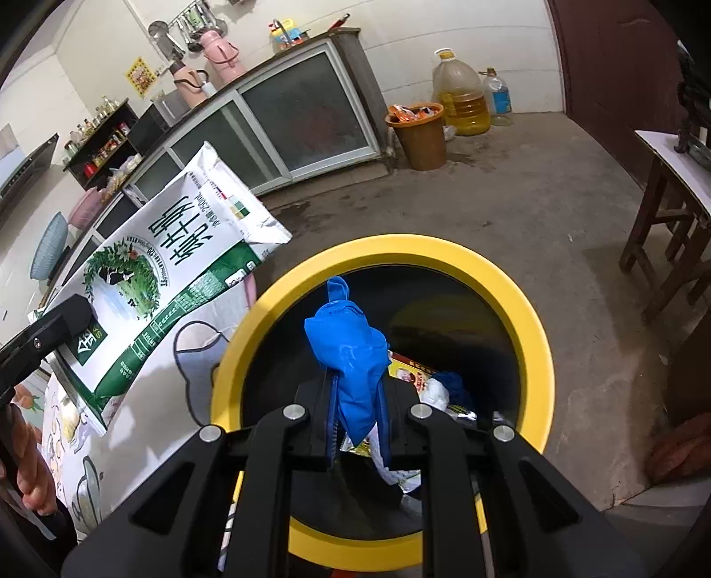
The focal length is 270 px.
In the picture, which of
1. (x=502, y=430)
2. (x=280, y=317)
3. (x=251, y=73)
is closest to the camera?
(x=502, y=430)

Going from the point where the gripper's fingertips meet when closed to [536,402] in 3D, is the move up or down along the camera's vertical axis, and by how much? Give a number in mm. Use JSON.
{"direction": "down", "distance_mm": 29}

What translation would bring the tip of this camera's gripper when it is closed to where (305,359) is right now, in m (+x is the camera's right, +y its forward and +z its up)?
(-0.057, 0.164, -0.041)

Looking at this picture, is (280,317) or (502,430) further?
(280,317)

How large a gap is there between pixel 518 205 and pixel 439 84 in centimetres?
85.4

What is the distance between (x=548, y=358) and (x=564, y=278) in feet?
2.222

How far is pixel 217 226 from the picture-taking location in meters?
0.132

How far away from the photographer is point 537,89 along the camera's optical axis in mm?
1021

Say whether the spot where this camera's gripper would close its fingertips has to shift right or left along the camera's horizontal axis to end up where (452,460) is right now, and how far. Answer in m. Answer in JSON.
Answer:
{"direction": "right", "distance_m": 0.024}

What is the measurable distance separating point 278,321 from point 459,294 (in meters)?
0.174

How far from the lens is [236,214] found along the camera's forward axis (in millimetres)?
137

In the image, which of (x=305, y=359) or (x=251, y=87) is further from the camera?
(x=251, y=87)

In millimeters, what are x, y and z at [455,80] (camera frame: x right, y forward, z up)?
(505, 1014, 1060)

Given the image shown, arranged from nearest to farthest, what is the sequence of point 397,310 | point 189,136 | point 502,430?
point 502,430 → point 397,310 → point 189,136

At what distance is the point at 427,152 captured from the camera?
1.070 meters

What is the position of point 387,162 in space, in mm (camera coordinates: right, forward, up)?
(149, 1168, 589)

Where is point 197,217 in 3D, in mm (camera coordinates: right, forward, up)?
(-86, 128, 39)

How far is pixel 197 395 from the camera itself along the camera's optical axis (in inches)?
8.12

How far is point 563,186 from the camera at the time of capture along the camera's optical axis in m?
0.785

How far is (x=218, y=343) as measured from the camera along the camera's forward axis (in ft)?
0.922

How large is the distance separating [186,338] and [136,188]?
192.7 centimetres

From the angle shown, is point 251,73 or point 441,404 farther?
point 251,73

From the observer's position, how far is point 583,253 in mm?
617

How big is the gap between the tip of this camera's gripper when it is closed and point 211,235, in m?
0.103

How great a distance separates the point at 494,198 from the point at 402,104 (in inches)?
36.47

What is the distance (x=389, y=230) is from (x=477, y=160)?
57.3 centimetres

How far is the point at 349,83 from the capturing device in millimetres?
847
